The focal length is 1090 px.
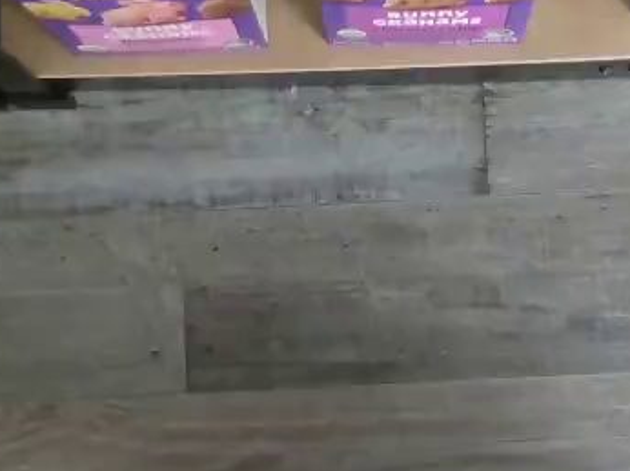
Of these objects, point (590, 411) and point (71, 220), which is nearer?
point (590, 411)

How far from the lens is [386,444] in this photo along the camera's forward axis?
2.706 feet

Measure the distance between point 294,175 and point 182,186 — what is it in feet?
0.287

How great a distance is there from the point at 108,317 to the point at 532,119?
363mm

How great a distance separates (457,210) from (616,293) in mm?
137

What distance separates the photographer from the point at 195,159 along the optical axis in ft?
2.864

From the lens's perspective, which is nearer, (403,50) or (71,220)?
(403,50)

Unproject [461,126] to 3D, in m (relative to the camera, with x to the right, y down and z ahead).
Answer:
(0.114, -0.085, 0.859)

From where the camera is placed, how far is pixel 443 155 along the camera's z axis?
2.810 ft

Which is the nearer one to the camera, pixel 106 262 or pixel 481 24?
pixel 481 24

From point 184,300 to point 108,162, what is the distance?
12.5 cm

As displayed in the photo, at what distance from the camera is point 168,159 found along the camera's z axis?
875 mm

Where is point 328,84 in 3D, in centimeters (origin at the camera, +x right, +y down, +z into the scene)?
(1.1, -11.7, 87.2)

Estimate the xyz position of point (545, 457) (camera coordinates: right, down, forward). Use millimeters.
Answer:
(174, 167, 813)

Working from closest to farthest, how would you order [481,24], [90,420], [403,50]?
[481,24]
[403,50]
[90,420]

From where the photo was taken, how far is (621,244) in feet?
2.736

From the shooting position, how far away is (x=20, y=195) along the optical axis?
881mm

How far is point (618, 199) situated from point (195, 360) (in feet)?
1.144

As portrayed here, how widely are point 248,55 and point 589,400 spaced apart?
0.360 m

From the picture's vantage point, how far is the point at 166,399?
0.846 meters

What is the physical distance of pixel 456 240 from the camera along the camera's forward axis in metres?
0.845

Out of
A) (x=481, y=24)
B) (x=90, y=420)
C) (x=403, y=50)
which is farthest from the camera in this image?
(x=90, y=420)

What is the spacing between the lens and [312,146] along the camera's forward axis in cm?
86.6
